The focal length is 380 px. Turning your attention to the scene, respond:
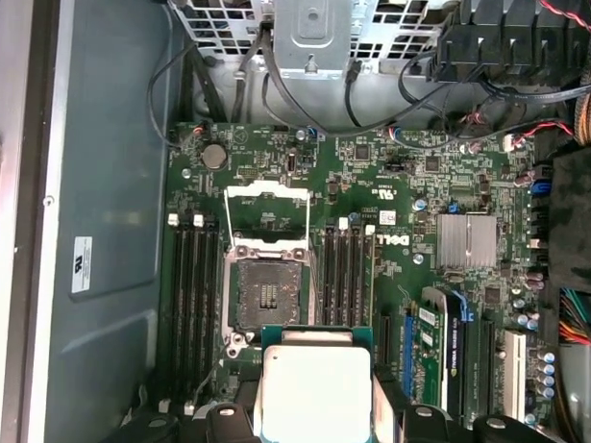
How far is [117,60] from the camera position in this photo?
0.239m

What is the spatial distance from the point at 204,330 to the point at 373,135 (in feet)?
0.698

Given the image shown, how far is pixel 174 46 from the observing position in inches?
12.72

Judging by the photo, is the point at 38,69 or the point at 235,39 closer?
the point at 38,69

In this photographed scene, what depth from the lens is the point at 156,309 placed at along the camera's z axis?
0.313 metres

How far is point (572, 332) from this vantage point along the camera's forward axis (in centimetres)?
27.8

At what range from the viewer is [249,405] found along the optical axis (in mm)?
118

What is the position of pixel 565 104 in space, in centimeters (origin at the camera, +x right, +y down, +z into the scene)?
(20.5, -8.9, 28.7)

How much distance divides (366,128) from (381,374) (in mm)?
215

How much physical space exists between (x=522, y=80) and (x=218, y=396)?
33.1 cm

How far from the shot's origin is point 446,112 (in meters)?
0.322

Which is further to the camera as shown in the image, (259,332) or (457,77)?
(259,332)

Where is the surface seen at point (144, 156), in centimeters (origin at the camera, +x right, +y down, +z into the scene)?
(-11.3, -4.9, 28.4)

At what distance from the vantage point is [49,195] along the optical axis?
168 millimetres

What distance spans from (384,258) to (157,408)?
21.9 cm

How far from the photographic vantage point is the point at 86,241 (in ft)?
0.693
